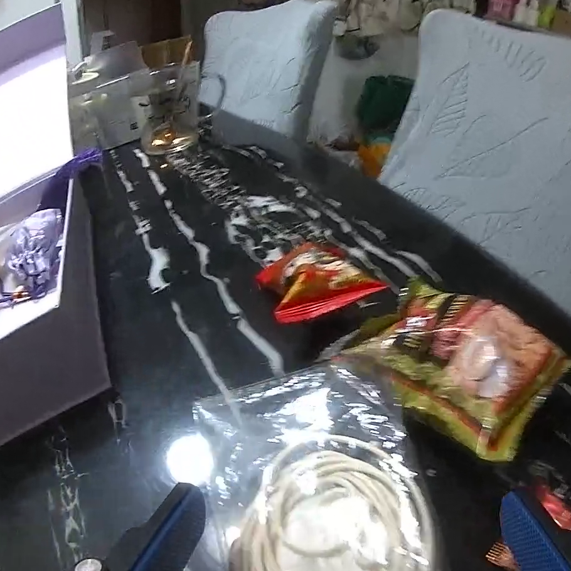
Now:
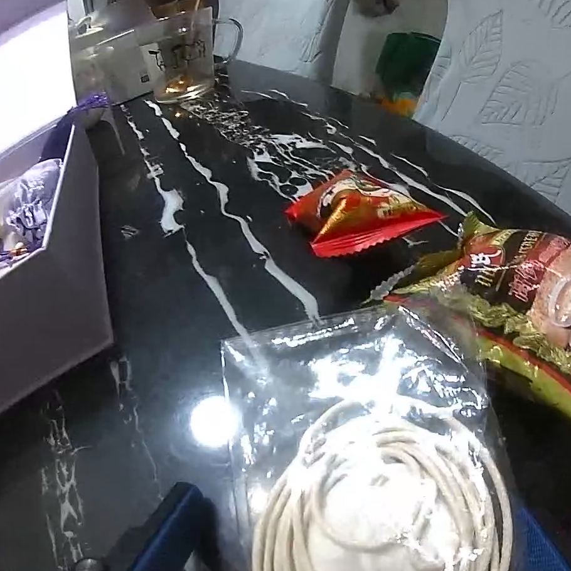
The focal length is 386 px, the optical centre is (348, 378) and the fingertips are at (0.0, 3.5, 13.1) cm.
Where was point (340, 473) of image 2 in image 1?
[296, 498]
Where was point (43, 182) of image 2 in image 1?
[43, 232]
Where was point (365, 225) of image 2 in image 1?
[319, 295]
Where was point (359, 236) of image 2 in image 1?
[314, 305]
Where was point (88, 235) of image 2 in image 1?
[86, 288]
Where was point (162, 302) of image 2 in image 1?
[151, 353]
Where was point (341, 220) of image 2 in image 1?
[299, 291]
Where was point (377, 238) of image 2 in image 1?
[329, 306]
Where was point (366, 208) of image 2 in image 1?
[320, 280]
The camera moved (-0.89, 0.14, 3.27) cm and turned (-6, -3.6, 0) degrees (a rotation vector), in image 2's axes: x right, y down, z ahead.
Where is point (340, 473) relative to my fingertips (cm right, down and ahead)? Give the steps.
In image 1: (296, 498)
Lens distortion: too large to triangulate
Estimated depth ≈ 10.3 cm
Right of the camera = (x - centre x) × depth / focal length = (340 - 348) × 10.3 / 386 = -0.2 cm
Down from the camera = (y - centre y) × depth / focal length = (473 - 378) × 10.3 / 386 = 2.5 cm
From the fingertips = (right, down, depth) - fingertips = (-0.2, 2.5, 10.3) - (0.0, 3.5, 13.1) = (-0.2, -1.0, -2.8) cm
Would the fingertips close on that exact spot? maybe
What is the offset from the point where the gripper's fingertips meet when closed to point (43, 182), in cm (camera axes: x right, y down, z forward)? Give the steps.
In image 1: (43, 232)
Lens distortion: too large to triangulate
Estimated depth ≈ 17.1 cm
Right of the camera ≈ -20.3 cm
Down from the camera ≈ -13.0 cm
From the fingertips = (right, down, depth) - fingertips = (-20.3, -13.0, 17.1) - (0.0, 3.5, 13.1) = (-20.3, -16.5, 4.0) cm
Would the fingertips close on that exact spot? no
